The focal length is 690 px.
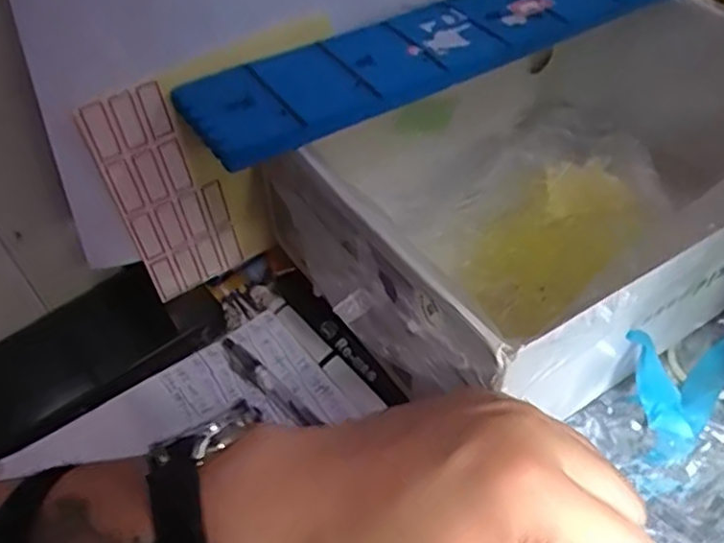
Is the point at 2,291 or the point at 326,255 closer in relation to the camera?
the point at 326,255

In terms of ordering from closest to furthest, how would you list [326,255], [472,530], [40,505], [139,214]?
[472,530] → [40,505] → [326,255] → [139,214]

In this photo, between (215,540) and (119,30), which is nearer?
(215,540)

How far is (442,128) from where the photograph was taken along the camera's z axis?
482 mm

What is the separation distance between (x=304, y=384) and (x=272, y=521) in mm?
170

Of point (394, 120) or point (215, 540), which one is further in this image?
point (394, 120)

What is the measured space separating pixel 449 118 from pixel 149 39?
0.731ft

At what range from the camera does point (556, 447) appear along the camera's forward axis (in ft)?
0.721

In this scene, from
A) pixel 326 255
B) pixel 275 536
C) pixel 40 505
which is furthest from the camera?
pixel 326 255

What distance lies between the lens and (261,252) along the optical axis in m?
0.467

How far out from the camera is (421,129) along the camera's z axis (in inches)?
18.51

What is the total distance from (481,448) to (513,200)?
0.789 feet

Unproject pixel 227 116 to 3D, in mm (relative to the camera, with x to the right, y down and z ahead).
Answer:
(-69, -79, 358)

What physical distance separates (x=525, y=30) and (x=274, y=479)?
29.9cm

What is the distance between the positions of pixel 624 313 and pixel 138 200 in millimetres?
265

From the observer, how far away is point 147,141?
373 mm

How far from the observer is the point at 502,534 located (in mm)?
201

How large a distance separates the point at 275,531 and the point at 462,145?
1.117 feet

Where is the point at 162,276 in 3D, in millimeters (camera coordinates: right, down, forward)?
(-124, 4, 430)

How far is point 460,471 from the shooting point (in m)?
0.209

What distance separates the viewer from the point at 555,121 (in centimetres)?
48.8

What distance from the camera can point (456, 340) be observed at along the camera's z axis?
0.278 metres

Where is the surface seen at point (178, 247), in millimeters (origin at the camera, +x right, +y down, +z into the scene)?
(-112, -14, 424)
